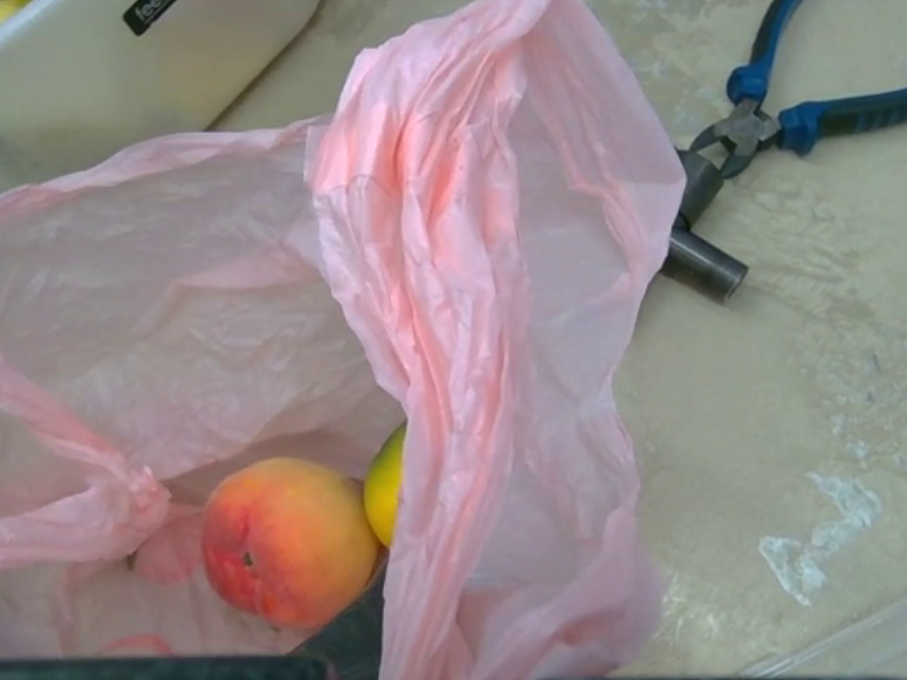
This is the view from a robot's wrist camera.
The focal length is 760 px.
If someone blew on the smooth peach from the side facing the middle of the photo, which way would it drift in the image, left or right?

left

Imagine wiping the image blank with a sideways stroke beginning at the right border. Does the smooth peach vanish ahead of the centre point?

no

